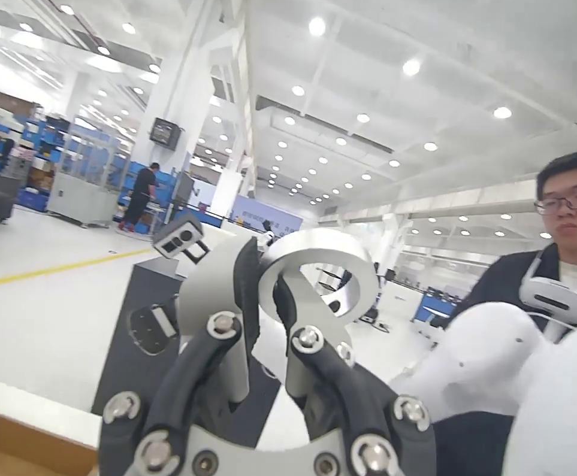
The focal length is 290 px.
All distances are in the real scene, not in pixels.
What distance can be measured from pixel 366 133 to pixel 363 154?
721 mm

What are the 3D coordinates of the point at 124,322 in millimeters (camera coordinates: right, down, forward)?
(-667, 342, 1086)

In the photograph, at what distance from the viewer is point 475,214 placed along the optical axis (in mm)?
7058

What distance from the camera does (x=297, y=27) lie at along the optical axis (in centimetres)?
545.5

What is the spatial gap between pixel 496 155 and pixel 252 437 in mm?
7447

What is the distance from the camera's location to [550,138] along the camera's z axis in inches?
217.89

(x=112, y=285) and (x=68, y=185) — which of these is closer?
(x=112, y=285)

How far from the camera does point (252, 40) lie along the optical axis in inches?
235.52

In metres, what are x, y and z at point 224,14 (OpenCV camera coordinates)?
(-1.101, -3.847, 5.052)

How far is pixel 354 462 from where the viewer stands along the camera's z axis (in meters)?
0.055

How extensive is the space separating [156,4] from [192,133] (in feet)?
7.633

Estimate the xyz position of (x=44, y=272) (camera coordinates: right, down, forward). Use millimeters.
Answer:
(-2556, 347, 2721)

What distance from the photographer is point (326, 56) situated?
5.802 m

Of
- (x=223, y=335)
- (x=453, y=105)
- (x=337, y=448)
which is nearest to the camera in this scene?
(x=337, y=448)

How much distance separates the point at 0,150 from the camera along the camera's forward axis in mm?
3377

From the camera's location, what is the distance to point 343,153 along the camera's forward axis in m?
8.044

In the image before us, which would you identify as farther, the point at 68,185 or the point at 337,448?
the point at 68,185

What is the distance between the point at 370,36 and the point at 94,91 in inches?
242.68

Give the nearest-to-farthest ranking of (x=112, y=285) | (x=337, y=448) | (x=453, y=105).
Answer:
(x=337, y=448), (x=112, y=285), (x=453, y=105)

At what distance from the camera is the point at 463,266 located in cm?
702.5

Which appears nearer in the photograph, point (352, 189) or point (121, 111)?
point (121, 111)

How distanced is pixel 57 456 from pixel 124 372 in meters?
0.805

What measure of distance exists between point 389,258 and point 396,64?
4.285 m
